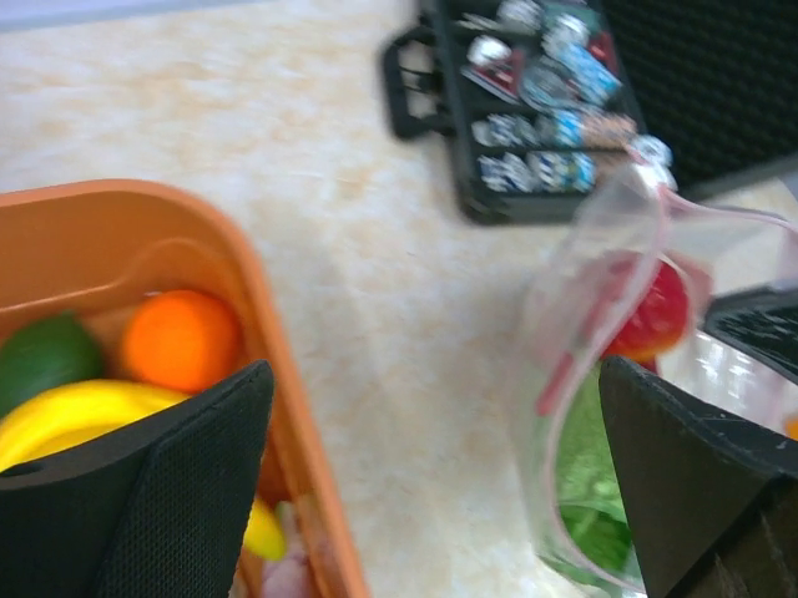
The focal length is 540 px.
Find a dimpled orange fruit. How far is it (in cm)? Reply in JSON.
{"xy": [183, 329], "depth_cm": 34.9}
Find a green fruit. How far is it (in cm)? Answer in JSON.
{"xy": [48, 358], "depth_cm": 33.2}
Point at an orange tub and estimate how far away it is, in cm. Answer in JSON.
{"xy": [14, 256], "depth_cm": 31.3}
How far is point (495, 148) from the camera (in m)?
0.53
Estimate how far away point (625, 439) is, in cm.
12.8
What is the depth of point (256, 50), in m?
0.57
